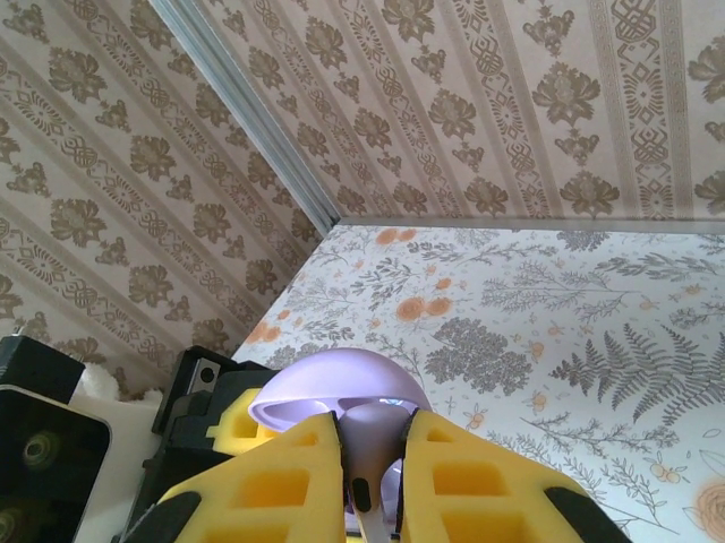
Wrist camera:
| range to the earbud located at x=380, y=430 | 8.6 cm |
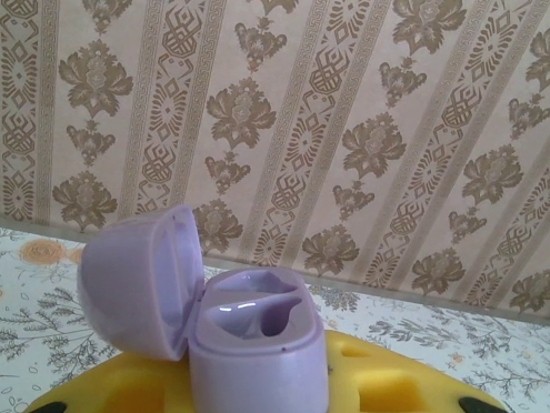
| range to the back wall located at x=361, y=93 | 42.5 cm |
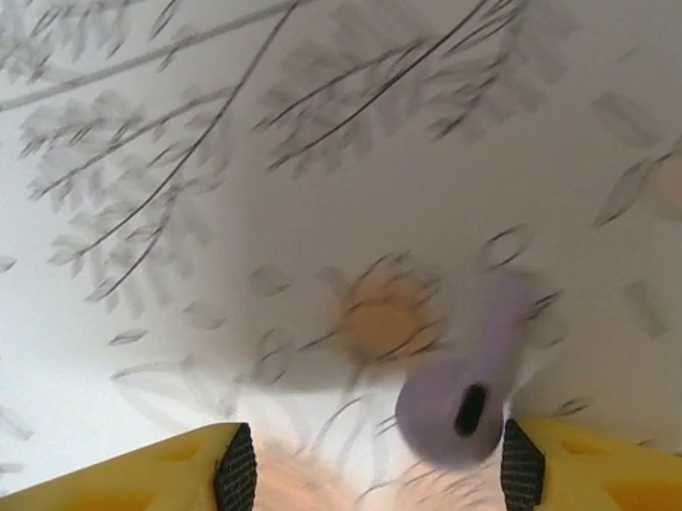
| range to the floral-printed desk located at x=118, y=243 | 10.8 cm |
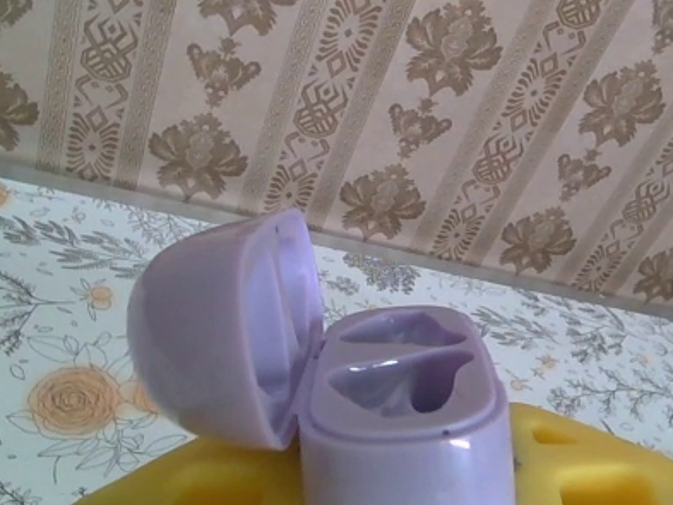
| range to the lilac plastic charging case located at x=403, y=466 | 5.9 cm |
